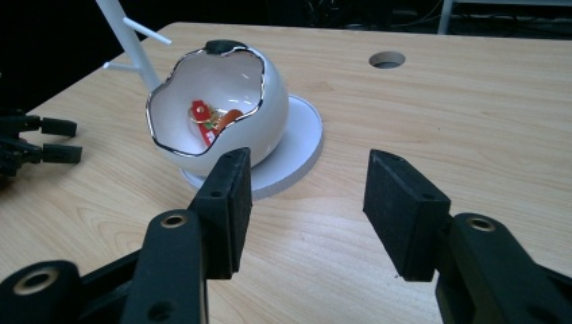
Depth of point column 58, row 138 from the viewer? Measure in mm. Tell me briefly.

Estimated at 438 millimeters.

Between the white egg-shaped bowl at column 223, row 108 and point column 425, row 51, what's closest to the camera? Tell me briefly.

Closer: the white egg-shaped bowl at column 223, row 108

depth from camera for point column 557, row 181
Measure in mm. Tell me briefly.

Maybe 241 millimeters.

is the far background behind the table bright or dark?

it's mostly dark back there, with little detail visible.

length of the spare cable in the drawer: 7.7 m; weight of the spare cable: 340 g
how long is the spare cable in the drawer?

the spare cable in the drawer is 7.7 m long.

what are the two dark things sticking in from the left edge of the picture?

they look like the black fingers of another gripper.

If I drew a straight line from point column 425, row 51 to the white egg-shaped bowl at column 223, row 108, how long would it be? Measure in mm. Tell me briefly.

Estimated: 296 millimeters.

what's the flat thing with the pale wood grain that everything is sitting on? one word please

table

